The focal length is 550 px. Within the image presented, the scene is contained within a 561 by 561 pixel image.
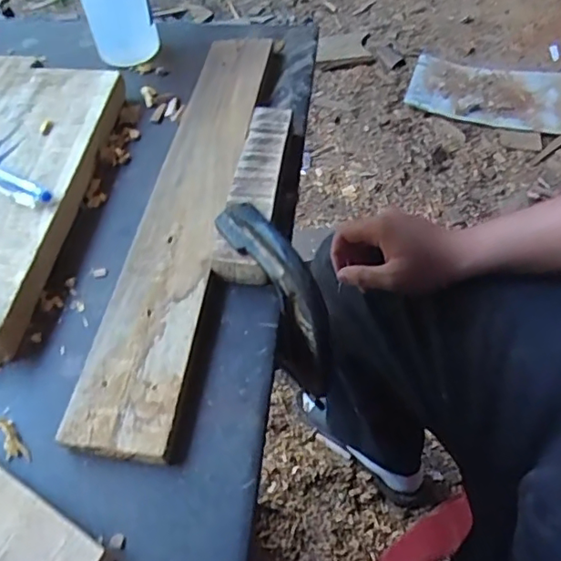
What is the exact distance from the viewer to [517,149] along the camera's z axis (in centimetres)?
150.9

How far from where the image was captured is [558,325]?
478 mm

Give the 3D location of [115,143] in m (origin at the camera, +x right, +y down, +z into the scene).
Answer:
(-0.110, -0.091, 0.362)

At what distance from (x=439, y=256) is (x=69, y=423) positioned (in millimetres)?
364

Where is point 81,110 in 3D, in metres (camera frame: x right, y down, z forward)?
(-0.129, -0.110, 0.354)

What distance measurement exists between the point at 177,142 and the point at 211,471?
0.669 feet

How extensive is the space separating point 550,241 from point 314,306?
31.9 centimetres

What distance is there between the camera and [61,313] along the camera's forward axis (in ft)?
0.935

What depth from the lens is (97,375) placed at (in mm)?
252

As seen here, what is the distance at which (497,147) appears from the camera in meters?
1.528

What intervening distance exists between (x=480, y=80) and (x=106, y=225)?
5.589 feet

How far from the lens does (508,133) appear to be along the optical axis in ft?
5.105

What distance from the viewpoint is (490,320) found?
511mm

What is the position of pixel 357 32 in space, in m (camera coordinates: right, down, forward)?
(0.279, -0.900, 1.957)

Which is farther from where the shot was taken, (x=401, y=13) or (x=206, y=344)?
(x=401, y=13)

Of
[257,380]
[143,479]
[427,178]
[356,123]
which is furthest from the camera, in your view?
[356,123]

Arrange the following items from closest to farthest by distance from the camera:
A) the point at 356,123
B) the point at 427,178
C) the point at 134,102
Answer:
the point at 134,102, the point at 427,178, the point at 356,123

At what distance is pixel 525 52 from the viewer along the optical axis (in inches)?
71.01

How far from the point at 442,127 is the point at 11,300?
1515mm

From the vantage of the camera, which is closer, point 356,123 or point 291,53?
point 291,53

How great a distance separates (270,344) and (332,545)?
72.1 centimetres

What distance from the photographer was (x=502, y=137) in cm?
154.8

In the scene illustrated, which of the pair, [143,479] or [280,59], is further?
[280,59]
